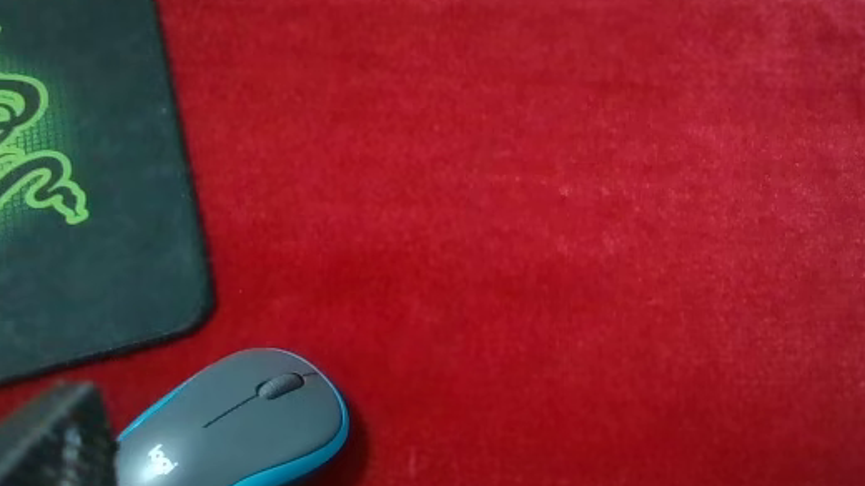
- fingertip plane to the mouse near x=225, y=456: 18.7 cm
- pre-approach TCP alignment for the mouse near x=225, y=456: 7.9 cm to the left / 14.4 cm down
